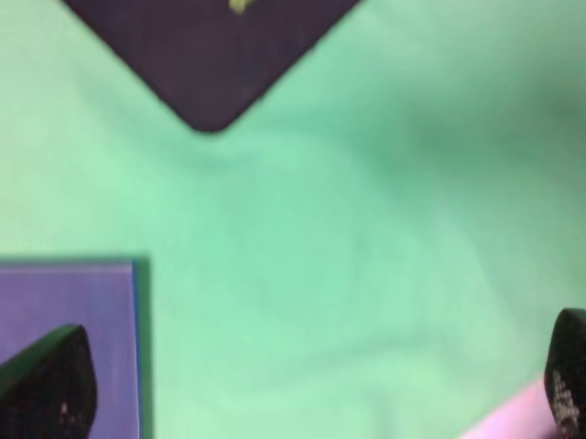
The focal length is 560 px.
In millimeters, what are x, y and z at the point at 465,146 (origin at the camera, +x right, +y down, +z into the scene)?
(113, -45, 365)

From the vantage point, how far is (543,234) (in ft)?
1.25

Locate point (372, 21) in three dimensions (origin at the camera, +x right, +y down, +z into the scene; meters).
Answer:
(0.050, -0.121, 0.346)

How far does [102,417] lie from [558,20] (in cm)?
38.4

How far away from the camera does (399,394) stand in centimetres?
38.6

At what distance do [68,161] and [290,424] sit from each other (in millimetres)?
225

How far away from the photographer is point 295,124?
35.1 centimetres

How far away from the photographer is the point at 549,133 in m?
0.37

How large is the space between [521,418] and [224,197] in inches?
10.30

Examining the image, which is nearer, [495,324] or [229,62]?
[229,62]

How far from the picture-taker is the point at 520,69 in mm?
361

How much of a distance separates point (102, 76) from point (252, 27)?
0.09 m

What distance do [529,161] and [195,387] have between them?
0.27 metres

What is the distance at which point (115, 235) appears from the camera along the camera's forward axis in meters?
0.35

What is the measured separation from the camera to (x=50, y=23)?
1.074 feet

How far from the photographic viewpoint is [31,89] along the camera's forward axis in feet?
1.09

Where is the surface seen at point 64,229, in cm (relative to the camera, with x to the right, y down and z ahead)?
(-14.0, 0.8, 34.6)

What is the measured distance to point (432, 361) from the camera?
1.264 feet

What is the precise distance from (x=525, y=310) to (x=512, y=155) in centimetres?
10.8
